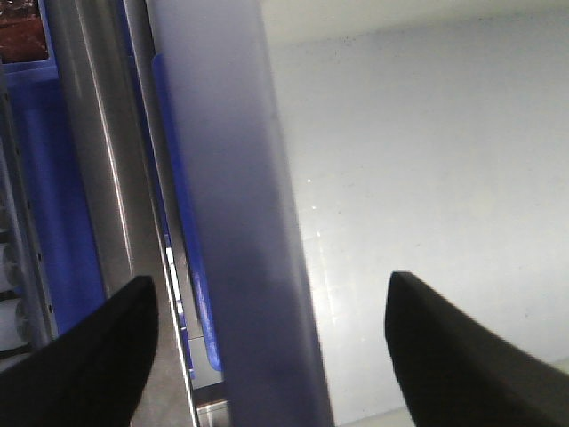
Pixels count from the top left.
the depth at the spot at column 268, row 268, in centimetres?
8.1 cm
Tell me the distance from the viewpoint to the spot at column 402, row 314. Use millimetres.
109 mm
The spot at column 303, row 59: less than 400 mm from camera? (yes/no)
yes
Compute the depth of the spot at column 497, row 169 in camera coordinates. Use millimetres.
316 mm
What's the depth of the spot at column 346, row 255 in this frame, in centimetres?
29.5 cm
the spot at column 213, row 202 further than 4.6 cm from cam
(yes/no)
yes
